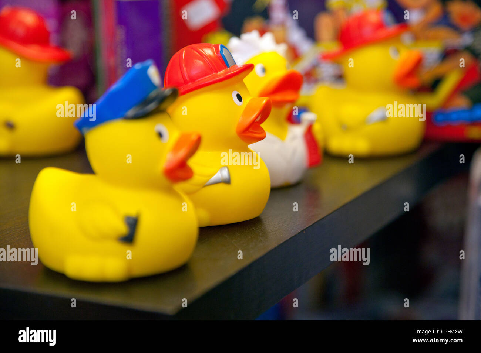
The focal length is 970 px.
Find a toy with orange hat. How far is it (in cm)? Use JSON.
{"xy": [221, 132], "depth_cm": 51.3}
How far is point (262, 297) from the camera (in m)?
0.473
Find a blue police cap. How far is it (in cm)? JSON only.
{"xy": [128, 97], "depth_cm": 42.1}
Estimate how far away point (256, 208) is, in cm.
52.7
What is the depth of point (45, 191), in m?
0.449
